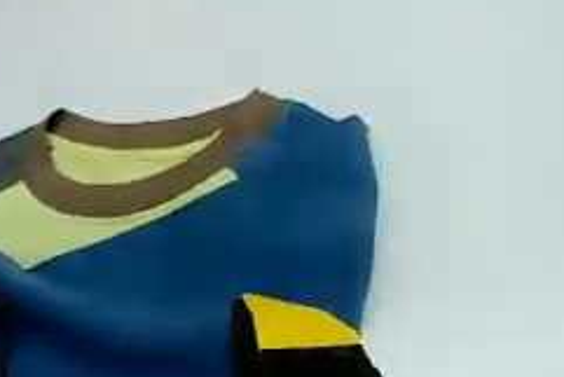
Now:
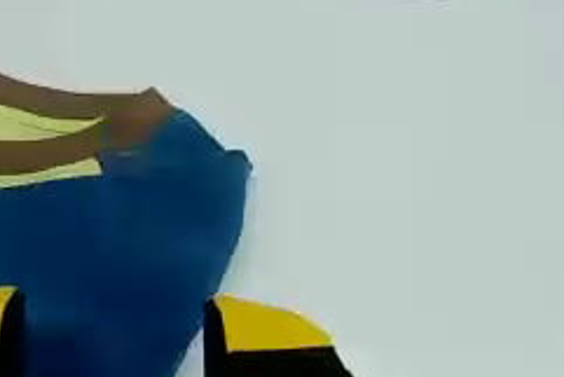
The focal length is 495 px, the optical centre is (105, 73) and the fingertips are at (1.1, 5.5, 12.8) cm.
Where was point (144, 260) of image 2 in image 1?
[300, 243]
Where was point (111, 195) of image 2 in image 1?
[248, 197]
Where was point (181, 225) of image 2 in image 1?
[320, 204]
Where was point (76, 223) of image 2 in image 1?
[223, 233]
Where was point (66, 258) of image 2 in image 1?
[224, 269]
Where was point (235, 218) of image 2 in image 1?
[369, 182]
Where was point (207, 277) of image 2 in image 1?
[358, 248]
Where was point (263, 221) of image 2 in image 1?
[400, 179]
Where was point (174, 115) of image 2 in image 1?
[282, 106]
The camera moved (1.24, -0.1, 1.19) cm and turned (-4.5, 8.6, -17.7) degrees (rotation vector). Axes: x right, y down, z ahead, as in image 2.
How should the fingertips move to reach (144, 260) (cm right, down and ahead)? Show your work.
Match in image 1: (300, 243)
Lens distortion: too large to triangulate
Depth by eye ~ 15.2 cm
Right of the camera ~ 1.3 cm
Down from the camera ~ 6.1 cm
Offset = (right, down, depth) - fingertips = (1.3, 6.1, 15.2) - (1.1, 5.5, 12.8) = (0.2, 0.6, 2.4) cm
Between the fingers? no
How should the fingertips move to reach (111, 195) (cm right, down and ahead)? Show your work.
Match in image 1: (248, 197)
Lens distortion: too large to triangulate
Depth by eye ~ 17.8 cm
Right of the camera = (x - centre x) * depth / focal length = (111 - 105) * 17.8 / 495 = 0.2 cm
Down from the camera = (y - centre y) * depth / focal length = (195 - 73) * 17.8 / 495 = 4.4 cm
Offset = (right, down, depth) - fingertips = (0.2, 4.4, 17.8) - (1.1, 5.5, 12.8) = (-0.9, -1.1, 5.0) cm
Between the fingers? no
